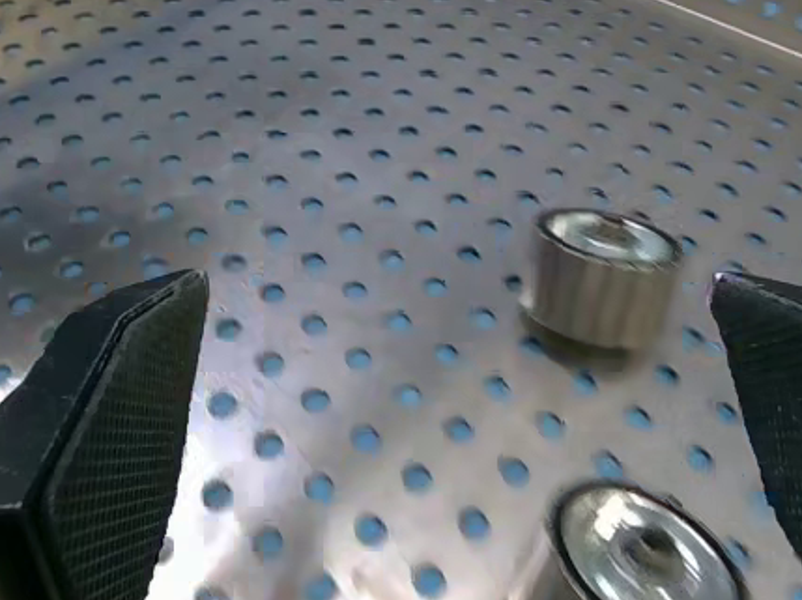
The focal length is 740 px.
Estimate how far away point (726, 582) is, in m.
0.118
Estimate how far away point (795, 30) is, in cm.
28.3
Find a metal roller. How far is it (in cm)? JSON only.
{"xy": [604, 268], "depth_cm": 16.8}
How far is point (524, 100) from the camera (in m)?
0.256
